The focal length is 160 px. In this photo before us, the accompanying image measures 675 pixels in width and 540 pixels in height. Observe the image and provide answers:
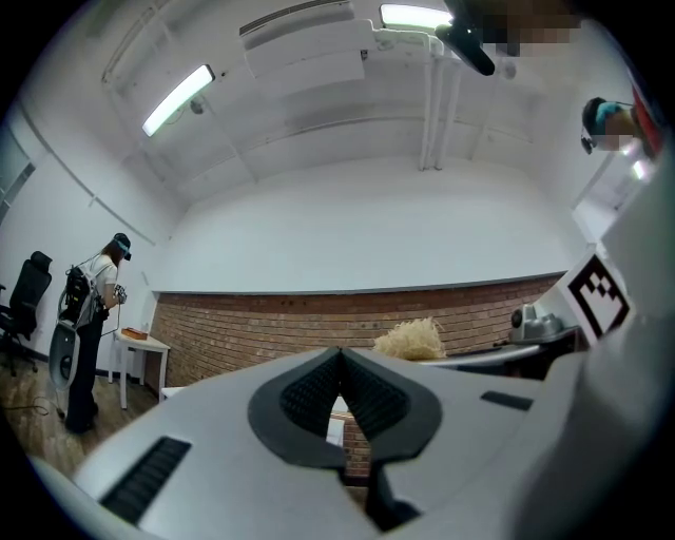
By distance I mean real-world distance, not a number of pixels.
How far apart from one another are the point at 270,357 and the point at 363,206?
4.939 feet

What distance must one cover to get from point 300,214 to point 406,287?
1.167 meters

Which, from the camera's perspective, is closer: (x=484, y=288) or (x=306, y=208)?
(x=484, y=288)

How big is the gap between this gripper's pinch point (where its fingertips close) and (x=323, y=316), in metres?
1.098

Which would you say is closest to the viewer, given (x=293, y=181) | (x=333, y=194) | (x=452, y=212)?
(x=452, y=212)

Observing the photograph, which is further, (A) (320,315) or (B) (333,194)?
(B) (333,194)

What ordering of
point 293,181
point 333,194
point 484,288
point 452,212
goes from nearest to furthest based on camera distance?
1. point 484,288
2. point 452,212
3. point 333,194
4. point 293,181

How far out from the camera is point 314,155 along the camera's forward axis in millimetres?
1767

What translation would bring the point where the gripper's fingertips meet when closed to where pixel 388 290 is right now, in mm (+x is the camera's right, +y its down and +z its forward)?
(350, 96, 960)

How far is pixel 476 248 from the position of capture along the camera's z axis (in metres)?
1.031

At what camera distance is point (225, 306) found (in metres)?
1.357

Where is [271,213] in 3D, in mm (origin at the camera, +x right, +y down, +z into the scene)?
(-706, -600, 1595)

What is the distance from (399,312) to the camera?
1.074 m

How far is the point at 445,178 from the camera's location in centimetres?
141.9

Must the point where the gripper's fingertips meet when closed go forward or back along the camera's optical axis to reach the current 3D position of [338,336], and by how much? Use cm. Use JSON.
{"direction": "forward", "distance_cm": 96.6}

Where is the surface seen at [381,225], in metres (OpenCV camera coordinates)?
(0.368, -0.367, 1.273)

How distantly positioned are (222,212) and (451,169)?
3.027 m

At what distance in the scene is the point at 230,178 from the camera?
196.6 centimetres

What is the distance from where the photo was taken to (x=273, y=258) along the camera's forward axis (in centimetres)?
131.4

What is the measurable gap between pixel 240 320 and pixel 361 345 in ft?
3.455

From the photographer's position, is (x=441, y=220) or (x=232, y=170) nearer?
(x=441, y=220)

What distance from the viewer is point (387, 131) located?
1465 millimetres

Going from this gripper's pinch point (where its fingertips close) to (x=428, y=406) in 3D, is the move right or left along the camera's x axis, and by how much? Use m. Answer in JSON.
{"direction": "right", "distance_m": 0.023}

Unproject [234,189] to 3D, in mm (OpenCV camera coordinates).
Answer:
(-1594, -1246, 2079)

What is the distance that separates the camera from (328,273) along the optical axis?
1.162 metres

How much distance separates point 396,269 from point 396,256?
4.06 inches

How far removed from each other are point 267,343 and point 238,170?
2.314m
